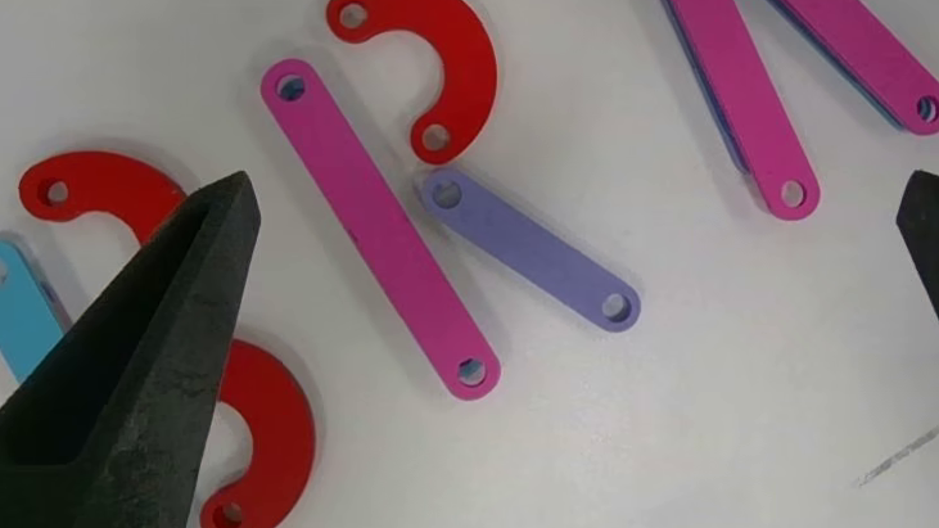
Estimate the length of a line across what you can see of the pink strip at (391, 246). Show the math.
Actual size ~ 13.1 cm
Edge pixels: (276, 64), (485, 395)
Size in the image = sqrt((485 - 276)**2 + (395 - 64)**2) = 391 px
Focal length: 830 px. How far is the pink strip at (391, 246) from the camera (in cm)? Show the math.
Distance = focal length * actual size / size in the image = 830 * 13.1 / 391 = 27.8 cm
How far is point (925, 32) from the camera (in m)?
0.309
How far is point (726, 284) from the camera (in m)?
0.300
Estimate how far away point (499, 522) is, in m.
0.291
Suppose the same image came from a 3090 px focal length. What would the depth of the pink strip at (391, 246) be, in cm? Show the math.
Distance = focal length * actual size / size in the image = 3090 * 13.1 / 391 = 103.5 cm
